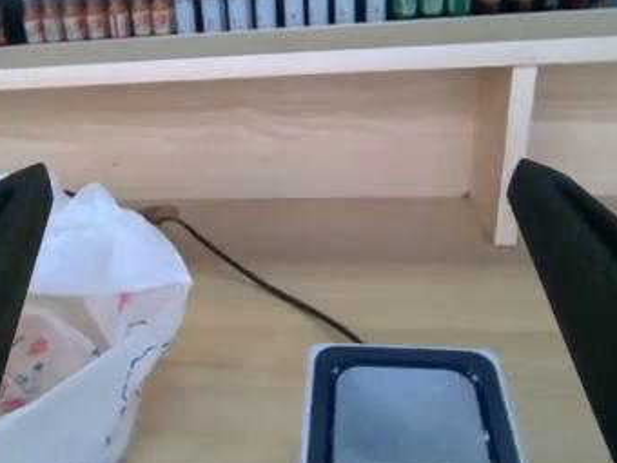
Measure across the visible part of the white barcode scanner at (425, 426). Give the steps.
True size ≈ 9.2 cm
Endpoints: (303, 423), (514, 429)
Size in pixels = √((514 - 303)² + (429 - 423)²) = 211 px
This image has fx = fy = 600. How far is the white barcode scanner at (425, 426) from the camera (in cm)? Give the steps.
Depth = focal length × true size / size in pixels = 600 × 9.2 / 211 = 26.2 cm
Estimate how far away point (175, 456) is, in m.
0.343
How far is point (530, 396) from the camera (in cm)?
36.4
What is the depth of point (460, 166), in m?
0.608
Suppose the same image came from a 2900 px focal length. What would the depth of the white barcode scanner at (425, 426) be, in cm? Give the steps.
Depth = focal length × true size / size in pixels = 2900 × 9.2 / 211 = 126.4 cm
